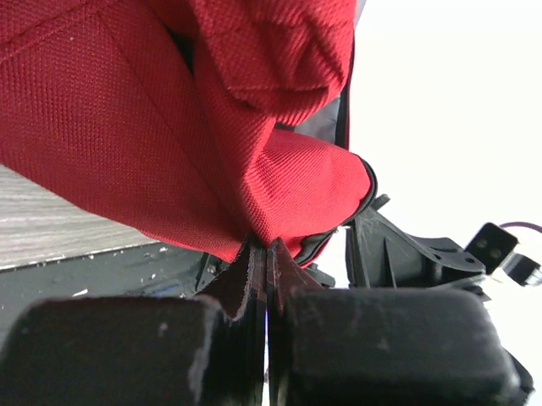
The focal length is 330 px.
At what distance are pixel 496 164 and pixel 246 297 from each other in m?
0.738

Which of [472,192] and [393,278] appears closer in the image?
[393,278]

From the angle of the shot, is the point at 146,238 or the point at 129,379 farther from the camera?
the point at 146,238

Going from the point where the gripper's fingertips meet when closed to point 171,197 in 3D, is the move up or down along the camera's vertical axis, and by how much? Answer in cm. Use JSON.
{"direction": "up", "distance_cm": 2.1}

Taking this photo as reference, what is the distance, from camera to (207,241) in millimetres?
158

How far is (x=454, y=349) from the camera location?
0.032 meters

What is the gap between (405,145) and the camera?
70.5 cm

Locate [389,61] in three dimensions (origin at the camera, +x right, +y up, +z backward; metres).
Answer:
(0.255, 0.310, -0.712)

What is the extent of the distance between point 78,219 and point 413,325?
0.235 metres

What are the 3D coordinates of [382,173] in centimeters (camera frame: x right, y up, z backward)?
(23.9, 6.7, -71.9)

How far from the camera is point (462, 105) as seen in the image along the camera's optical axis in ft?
2.205

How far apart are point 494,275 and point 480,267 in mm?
35

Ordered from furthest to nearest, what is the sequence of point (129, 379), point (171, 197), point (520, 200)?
point (520, 200)
point (171, 197)
point (129, 379)

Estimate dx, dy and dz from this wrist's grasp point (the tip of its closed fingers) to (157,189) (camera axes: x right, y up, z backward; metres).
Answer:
(-0.045, 0.025, 0.009)

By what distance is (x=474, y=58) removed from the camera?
665 millimetres

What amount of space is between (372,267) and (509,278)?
133 mm

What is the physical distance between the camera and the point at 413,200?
701 mm

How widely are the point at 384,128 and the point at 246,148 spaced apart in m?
0.667

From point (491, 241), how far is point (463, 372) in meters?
0.316

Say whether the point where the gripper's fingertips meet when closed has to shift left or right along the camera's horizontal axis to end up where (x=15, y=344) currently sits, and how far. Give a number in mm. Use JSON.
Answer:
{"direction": "left", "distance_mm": 21}

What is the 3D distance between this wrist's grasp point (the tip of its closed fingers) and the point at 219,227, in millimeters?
22

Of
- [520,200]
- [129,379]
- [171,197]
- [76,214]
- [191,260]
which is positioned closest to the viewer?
[129,379]

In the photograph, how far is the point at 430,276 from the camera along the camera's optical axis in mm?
265

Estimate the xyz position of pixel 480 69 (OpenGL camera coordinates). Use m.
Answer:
(0.420, 0.272, -0.662)

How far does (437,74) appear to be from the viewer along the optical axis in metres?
0.685

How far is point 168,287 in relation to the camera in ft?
1.195

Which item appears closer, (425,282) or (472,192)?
(425,282)
